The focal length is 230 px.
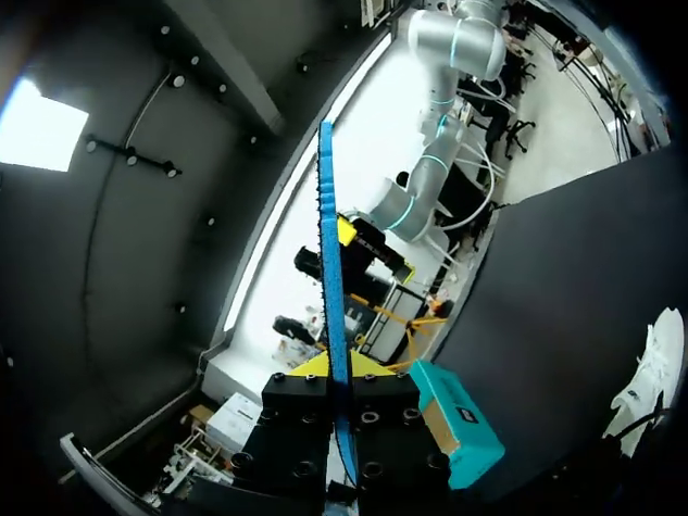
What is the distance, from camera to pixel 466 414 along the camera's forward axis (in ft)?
1.237

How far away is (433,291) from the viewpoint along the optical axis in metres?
3.169

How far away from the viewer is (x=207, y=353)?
9.596ft

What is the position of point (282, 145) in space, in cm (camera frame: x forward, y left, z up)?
(290.8, 87.4, 161.5)

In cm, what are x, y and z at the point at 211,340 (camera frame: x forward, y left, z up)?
(303.9, 210.5, -130.0)

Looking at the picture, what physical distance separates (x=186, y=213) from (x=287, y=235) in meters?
1.515

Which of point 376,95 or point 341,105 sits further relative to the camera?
point 376,95

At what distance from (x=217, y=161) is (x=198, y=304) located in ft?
7.161

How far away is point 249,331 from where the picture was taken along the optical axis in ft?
11.205

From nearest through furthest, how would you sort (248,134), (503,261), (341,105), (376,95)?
(503,261) → (248,134) → (341,105) → (376,95)

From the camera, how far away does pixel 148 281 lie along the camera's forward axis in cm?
204.9

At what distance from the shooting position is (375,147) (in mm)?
3177

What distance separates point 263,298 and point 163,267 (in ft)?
5.292

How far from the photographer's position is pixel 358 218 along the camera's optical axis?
37.0 cm

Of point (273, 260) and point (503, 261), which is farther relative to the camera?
point (273, 260)

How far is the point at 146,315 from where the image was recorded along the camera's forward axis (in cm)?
212.5

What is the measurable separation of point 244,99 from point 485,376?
2814 mm

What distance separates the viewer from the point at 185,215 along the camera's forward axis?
232.0cm

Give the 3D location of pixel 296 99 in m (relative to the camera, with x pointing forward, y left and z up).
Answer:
(2.851, 0.719, 2.435)

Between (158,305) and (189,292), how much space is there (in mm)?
682

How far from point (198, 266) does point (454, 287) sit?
364.7 cm

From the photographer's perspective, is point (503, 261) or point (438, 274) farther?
point (438, 274)

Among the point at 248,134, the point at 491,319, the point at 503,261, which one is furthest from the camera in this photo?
the point at 248,134
